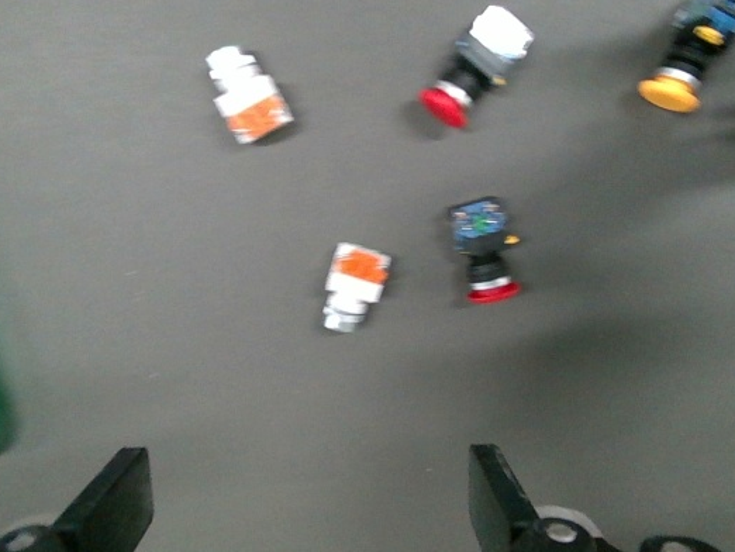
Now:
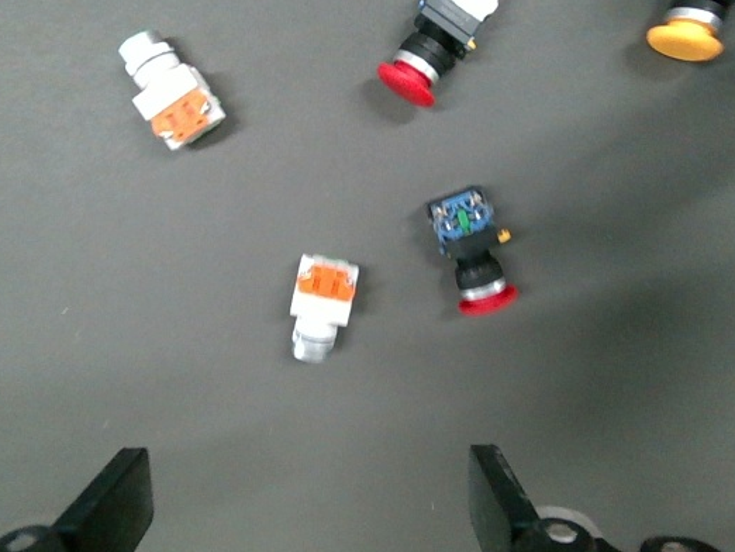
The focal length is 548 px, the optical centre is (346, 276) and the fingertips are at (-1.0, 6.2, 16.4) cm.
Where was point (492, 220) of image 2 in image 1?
[503, 226]
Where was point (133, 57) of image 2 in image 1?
[222, 64]
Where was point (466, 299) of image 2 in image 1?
[475, 290]
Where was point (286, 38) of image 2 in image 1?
[347, 61]
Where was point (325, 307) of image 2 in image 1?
[359, 287]
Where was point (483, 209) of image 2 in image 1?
[497, 216]
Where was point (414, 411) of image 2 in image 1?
[423, 384]
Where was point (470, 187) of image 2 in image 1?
[487, 198]
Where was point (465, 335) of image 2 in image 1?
[472, 322]
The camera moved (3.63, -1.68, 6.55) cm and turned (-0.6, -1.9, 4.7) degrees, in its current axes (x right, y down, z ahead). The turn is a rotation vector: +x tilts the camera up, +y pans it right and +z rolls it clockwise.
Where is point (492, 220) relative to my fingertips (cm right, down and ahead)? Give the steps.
Match in image 1: (503, 226)
Lens distortion: small
With the camera's turn undone = (503, 226) rotated by (0.6, 1.9, -4.7) degrees = (518, 206)
Shift in x = 518 - 492 = 26 px
Pixels from centre = 518 - 346 = 172 px
Depth = (focal length * move right - pixels from centre * move ahead) / shift = (548 * 3.63 - 172 * 6.55) / 26 = (1989.24 - 1126.6) / 26 = 862.64 / 26 = 33.2 cm
Right of the camera = (x - centre x) * depth / focal length = (492 - 346) * 33.2 / 548 = 8.8 cm
Down from the camera = (y - centre y) * depth / focal length = (220 - 276) * 33.2 / 548 = -3.4 cm
From the fingertips = (right, down, depth) - fingertips = (8.8, -3.4, 33.2) - (-1.0, 6.2, 16.4) = (9.8, -9.6, 16.8) cm
Would closing now pinch that exact spot? no
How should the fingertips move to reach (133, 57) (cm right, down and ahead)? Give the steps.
Match in image 1: (222, 64)
Lens distortion: small
With the camera's turn undone = (222, 64) rotated by (0.6, 1.9, -4.7) degrees = (223, 69)
Shift in x = 223 - 133 = 90 px
Pixels from centre = 223 - 346 = -123 px
Depth = (focal length * move right - pixels from centre * move ahead) / shift = (548 * 3.63 - (-123) * 6.55) / 90 = (1989.24 - (-805.65)) / 90 = 2794.89 / 90 = 31.1 cm
Right of the camera: about -12.2 cm
Down from the camera: about -12.6 cm
From the fingertips = (right, down, depth) - fingertips = (-12.2, -12.6, 31.1) - (-1.0, 6.2, 16.4) = (-11.2, -18.8, 14.7) cm
Would closing now pinch that exact spot? no
